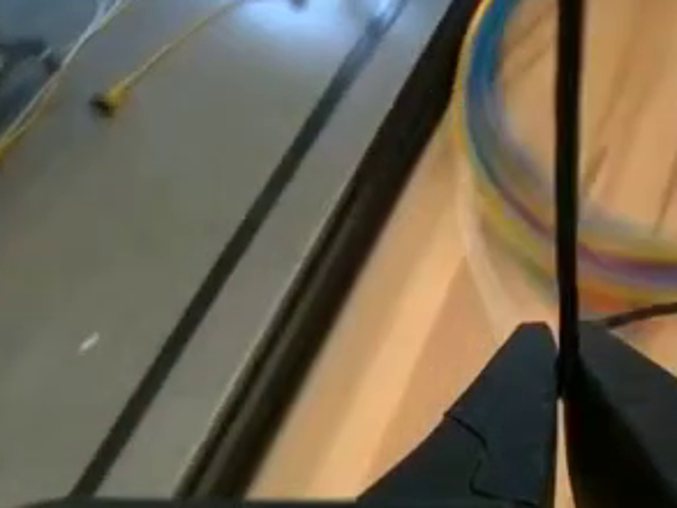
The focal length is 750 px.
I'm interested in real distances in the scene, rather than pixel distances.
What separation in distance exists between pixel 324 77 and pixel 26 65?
1413mm

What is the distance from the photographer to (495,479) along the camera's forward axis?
0.061m

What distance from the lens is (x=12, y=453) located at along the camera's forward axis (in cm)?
177.6

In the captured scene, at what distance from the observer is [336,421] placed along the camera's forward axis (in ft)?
1.085

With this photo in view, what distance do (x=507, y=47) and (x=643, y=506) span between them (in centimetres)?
40.1

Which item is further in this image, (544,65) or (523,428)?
(544,65)

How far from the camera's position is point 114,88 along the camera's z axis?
2.667 m

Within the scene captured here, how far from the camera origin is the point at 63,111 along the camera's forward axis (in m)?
2.758

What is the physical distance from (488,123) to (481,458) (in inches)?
13.10

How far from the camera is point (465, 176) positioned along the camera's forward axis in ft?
1.227

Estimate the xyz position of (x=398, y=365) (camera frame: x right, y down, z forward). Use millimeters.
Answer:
(28, 49, 331)

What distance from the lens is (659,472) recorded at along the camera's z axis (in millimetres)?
59

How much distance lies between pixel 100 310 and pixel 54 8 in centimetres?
199.1

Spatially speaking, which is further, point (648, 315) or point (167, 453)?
point (167, 453)

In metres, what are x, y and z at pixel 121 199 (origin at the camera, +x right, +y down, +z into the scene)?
(-0.588, -0.152, 2.213)

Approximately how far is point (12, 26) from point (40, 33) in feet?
0.909

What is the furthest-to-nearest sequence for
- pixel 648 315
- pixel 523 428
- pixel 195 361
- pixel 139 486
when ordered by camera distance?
pixel 195 361 > pixel 139 486 > pixel 648 315 > pixel 523 428

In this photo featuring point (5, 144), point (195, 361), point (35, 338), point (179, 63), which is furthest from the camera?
point (5, 144)

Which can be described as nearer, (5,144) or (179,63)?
(179,63)

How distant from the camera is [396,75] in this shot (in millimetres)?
1954

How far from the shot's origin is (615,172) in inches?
13.09

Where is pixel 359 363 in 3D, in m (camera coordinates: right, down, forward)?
(0.011, 0.050, 0.343)

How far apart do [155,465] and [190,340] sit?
0.280 metres
